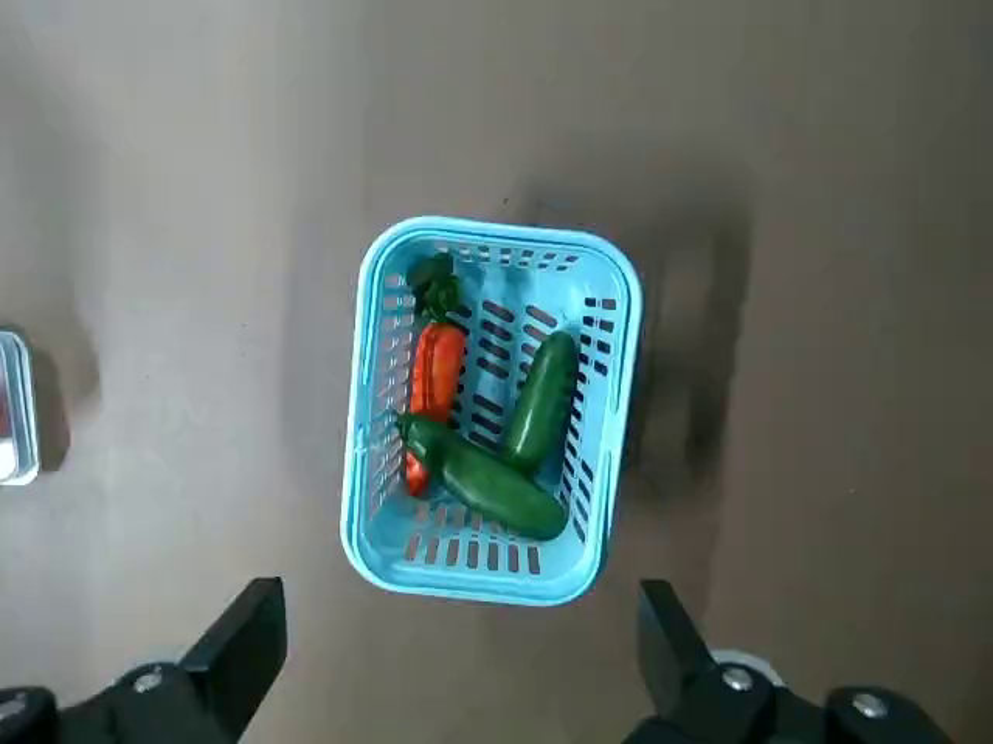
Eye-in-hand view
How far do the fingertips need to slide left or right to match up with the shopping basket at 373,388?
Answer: 8.5 cm to the left
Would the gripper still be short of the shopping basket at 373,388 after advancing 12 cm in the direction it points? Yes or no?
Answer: Yes
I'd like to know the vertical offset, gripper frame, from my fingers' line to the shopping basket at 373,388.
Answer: 1.1 cm up
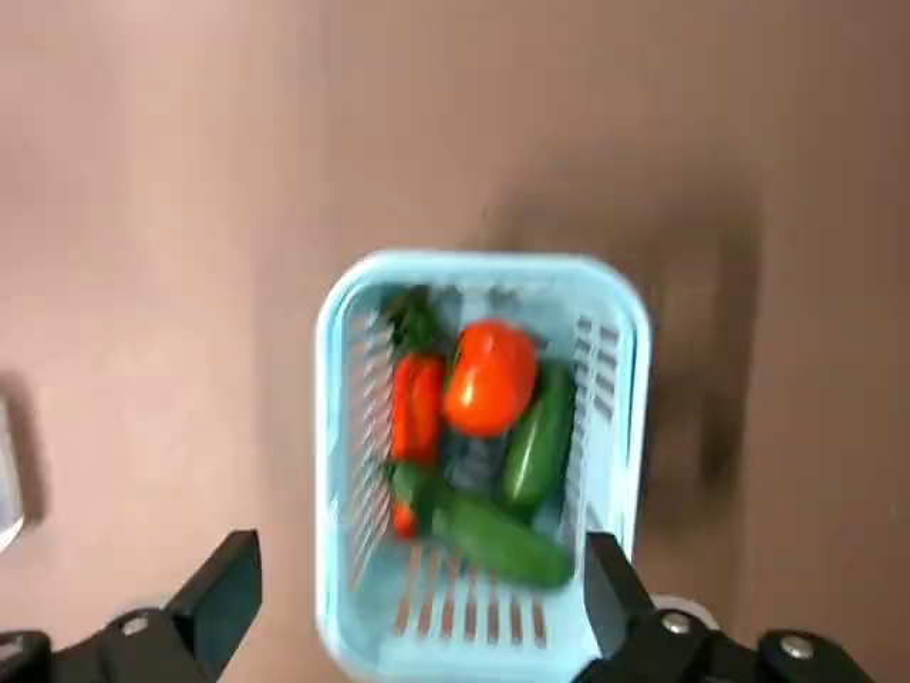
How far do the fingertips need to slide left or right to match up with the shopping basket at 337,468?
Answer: 6.8 cm to the left
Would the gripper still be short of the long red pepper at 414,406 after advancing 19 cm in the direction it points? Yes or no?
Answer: Yes
